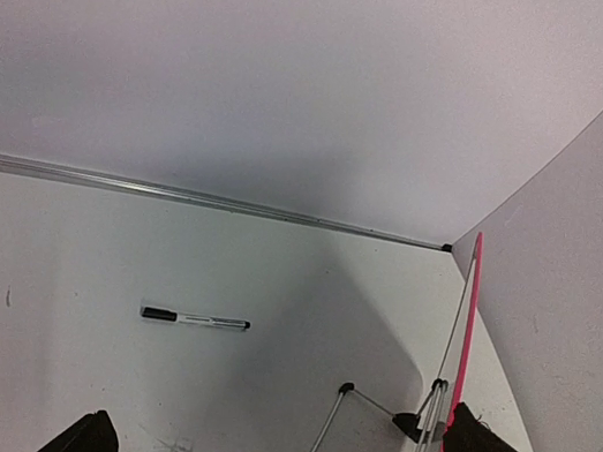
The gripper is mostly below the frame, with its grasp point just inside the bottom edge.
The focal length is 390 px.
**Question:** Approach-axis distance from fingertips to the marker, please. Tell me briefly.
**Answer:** About 30.3 cm, forward only.

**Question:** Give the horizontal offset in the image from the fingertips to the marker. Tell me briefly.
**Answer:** Close to 15.8 cm left.

